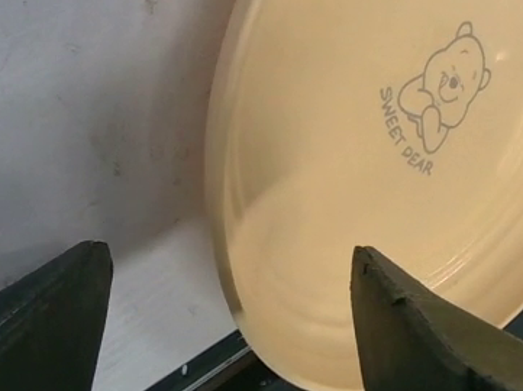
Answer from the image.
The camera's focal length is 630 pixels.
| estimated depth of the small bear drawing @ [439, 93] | 20.2 cm. |
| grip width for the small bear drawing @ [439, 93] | 3.4 cm. |
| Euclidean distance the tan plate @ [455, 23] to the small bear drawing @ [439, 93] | 2.2 cm. |
